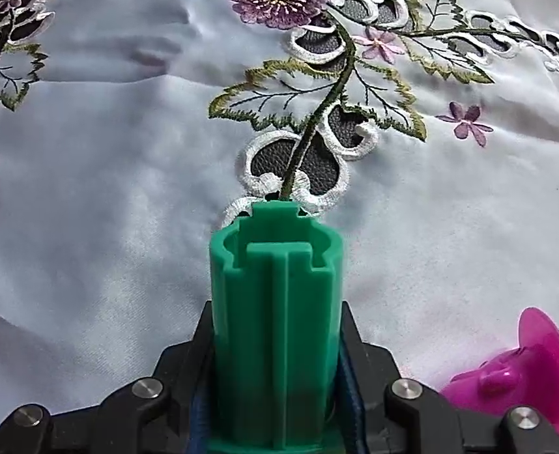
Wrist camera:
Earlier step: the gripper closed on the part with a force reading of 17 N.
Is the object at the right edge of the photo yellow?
No, it's magenta.
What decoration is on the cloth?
It has embroidered flowers, leafy stems and white-edged cutouts.
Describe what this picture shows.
A black gripper holds a green plastic piece over a pale cloth embroidered with flowers and leaves, with a bright magenta object at the right edge.
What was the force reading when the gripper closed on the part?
17 N
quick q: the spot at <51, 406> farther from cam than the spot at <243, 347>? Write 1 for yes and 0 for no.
1
